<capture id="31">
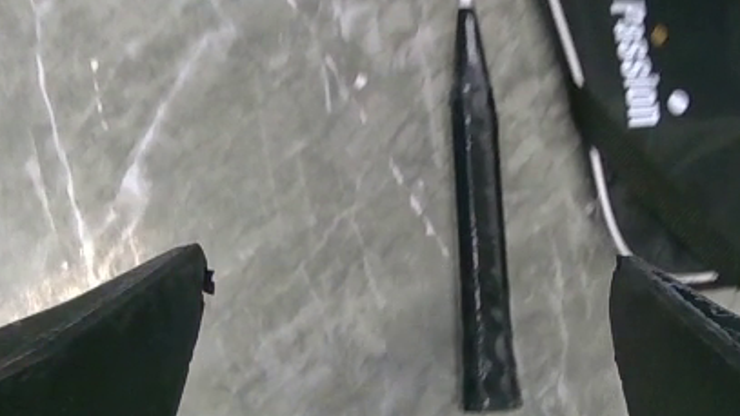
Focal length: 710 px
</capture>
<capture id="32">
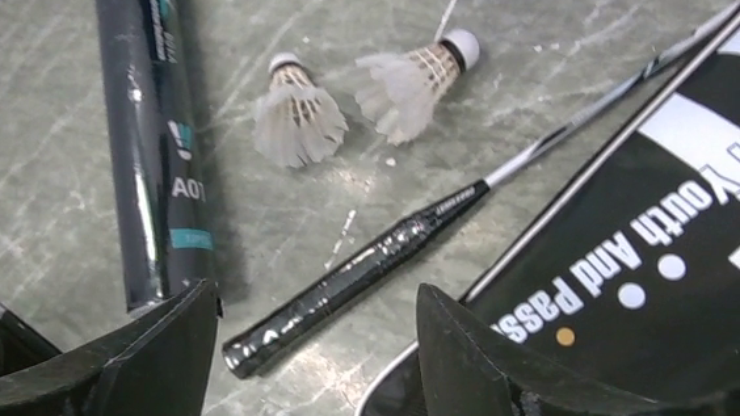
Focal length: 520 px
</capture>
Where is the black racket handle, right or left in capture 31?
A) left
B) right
B)
